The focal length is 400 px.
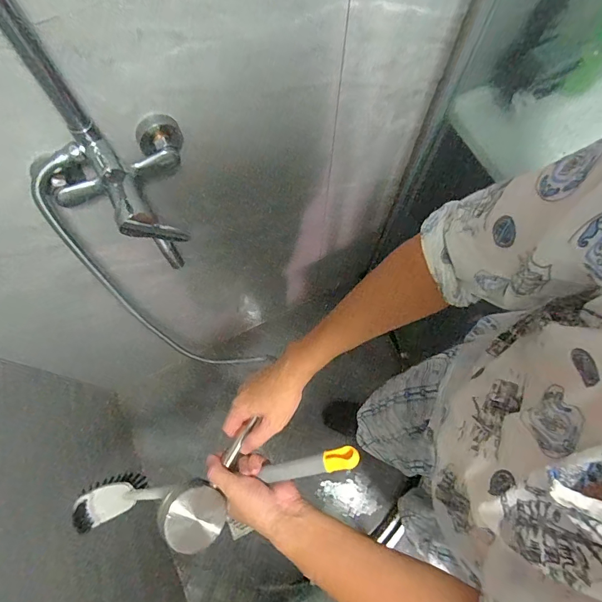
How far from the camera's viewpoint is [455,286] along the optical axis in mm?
403

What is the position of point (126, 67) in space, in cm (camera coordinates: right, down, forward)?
(-19.9, -26.6, 45.6)

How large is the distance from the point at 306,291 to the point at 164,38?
88.4 cm

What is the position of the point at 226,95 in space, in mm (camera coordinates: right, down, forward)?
(-104, -286, 559)

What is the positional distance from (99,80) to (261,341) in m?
1.018

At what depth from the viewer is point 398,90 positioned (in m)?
0.699

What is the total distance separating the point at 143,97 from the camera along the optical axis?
49.9 cm

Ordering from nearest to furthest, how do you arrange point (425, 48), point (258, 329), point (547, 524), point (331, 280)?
point (547, 524) < point (425, 48) < point (331, 280) < point (258, 329)

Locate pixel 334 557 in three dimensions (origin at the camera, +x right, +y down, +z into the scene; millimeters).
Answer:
(34, 263, 411)

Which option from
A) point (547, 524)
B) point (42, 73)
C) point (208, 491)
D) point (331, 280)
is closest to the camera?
point (547, 524)

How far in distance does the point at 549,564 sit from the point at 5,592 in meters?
0.905

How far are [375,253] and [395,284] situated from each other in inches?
26.95

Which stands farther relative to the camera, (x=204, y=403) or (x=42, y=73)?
(x=204, y=403)

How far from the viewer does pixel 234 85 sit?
546 millimetres

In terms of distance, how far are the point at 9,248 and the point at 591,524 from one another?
75.1cm

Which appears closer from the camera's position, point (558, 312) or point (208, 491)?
point (558, 312)

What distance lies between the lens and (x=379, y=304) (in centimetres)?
47.5

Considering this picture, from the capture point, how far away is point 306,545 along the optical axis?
0.425 meters

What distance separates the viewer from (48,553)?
32.68 inches

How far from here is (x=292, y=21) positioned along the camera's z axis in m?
0.503

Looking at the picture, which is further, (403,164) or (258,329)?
(258,329)

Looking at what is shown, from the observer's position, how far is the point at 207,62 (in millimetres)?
495

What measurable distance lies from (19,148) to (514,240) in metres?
0.541
